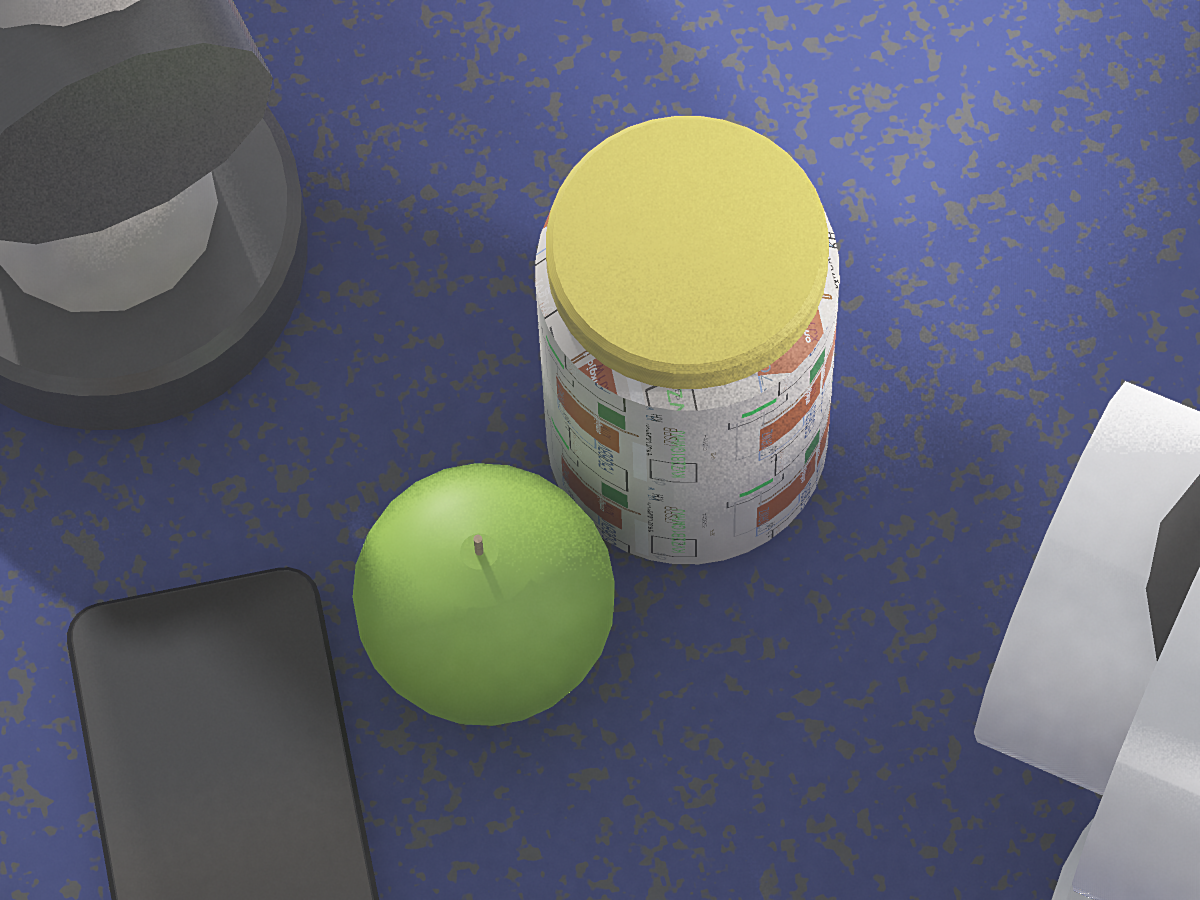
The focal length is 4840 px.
What depth would a depth sensor at the camera report for the surface at column 885, row 753?
Answer:
Approx. 143 cm
What depth would a depth sensor at the camera report for the jar at column 687, row 338?
Answer:
Approx. 132 cm
What depth would a depth sensor at the camera report for the surface at column 623, row 635?
Answer:
Approx. 145 cm
What depth would a depth sensor at the camera report for the surface at column 543, row 636?
Answer:
Approx. 138 cm
What depth would a depth sensor at the camera report for the surface at column 211, row 406?
Answer:
Approx. 148 cm
What depth would a depth sensor at the camera report for the surface at column 251, row 292?
Answer:
Approx. 145 cm
Give the depth of the surface at column 573, row 473 relative to the camera.
Answer:
Approx. 143 cm
